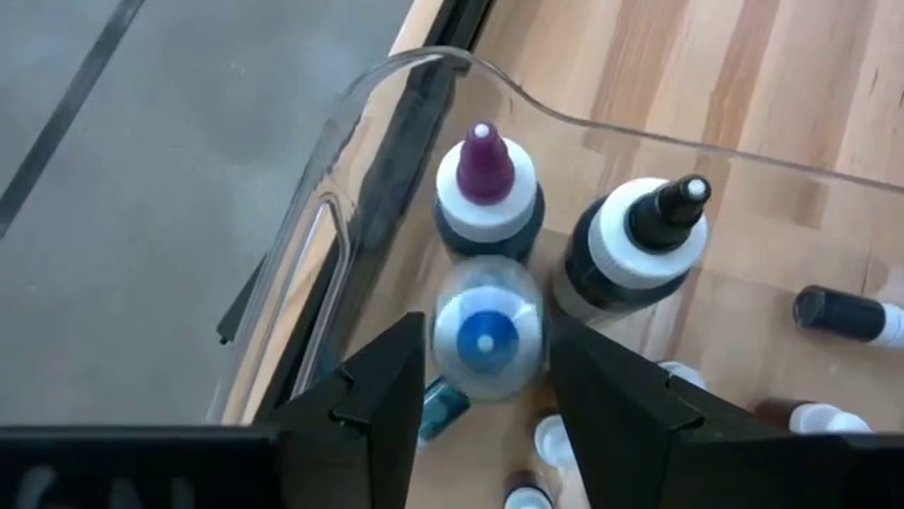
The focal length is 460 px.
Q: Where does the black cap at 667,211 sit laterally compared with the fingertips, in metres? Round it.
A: Right by 0.04 m
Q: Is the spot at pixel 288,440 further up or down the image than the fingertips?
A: Down
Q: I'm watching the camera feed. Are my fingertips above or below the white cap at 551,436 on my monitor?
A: Above
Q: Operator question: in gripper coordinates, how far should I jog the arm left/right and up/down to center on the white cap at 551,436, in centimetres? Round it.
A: Right by 2 cm and down by 6 cm
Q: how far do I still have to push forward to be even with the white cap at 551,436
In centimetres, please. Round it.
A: 3 cm
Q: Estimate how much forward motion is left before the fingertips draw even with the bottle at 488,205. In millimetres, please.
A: 17 mm
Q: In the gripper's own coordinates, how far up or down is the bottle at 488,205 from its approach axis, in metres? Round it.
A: Up by 0.03 m
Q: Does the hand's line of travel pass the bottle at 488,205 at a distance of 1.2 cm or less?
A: No
